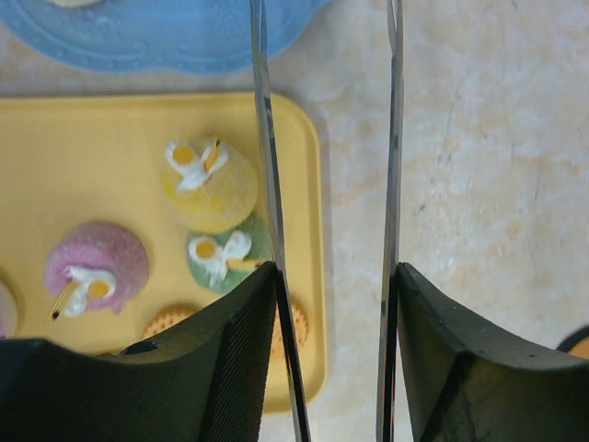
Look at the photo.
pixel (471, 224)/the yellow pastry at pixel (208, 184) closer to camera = the yellow pastry at pixel (208, 184)
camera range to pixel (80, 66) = 8.9 in
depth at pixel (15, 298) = 10.9 in
